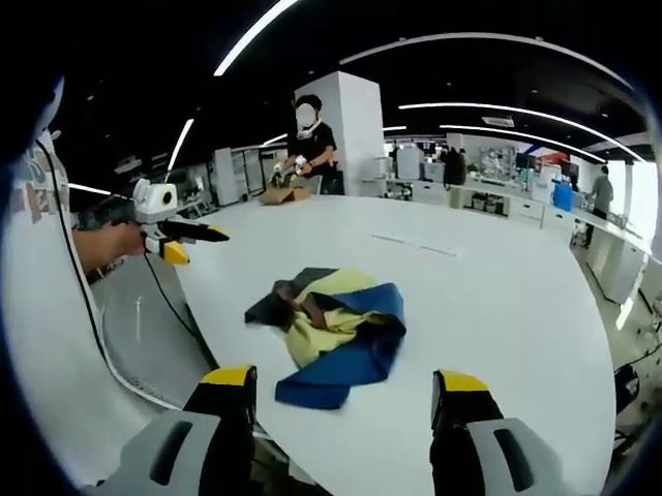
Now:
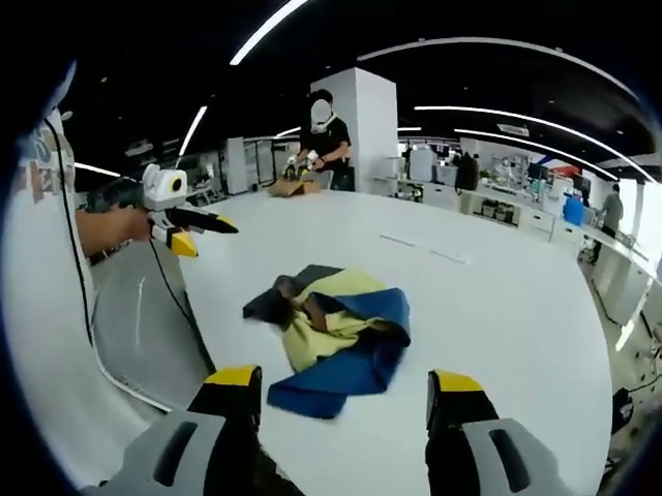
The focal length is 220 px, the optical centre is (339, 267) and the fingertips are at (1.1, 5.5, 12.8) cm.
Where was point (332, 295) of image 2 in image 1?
[329, 294]
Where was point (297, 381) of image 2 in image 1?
[302, 377]
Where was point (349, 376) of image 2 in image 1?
[350, 368]
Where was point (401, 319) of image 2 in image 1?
[396, 311]
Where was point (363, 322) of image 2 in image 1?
[360, 317]
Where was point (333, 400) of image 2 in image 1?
[337, 391]
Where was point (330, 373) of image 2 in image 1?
[332, 366]
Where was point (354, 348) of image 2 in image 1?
[353, 342]
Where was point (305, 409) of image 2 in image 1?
[311, 402]
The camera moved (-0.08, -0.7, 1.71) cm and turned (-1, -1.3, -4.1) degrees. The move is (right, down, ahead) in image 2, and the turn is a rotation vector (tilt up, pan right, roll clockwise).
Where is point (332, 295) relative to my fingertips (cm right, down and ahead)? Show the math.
Match in image 1: (329, 294)
Lens distortion: small
Corrected for the turn = (329, 294) rotated by (1, 1.3, 4.1) degrees = (332, 289)
Shift in y = 289 - 295 = -6 px, too small to triangulate
Depth by eye ≈ 32.4 cm
Right of the camera = (x - centre x) × depth / focal length = (332 - 339) × 32.4 / 220 = -1.0 cm
Down from the camera = (y - centre y) × depth / focal length = (295 - 267) × 32.4 / 220 = 4.1 cm
Offset = (right, down, depth) - fingertips = (-1.0, 4.1, 32.4) - (1.1, 5.5, 12.8) = (-2.1, -1.4, 19.6) cm
If I closed now, would that point be between the fingertips? no
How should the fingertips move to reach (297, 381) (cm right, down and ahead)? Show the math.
Match in image 1: (302, 377)
Lens distortion: too large to triangulate
Depth by eye ≈ 22.2 cm
Right of the camera ≈ -4.8 cm
Down from the camera ≈ 13.0 cm
Offset = (right, down, depth) - fingertips = (-4.8, 13.0, 22.2) - (1.1, 5.5, 12.8) = (-5.9, 7.5, 9.4) cm
If I closed now, would that point be between the fingertips? no
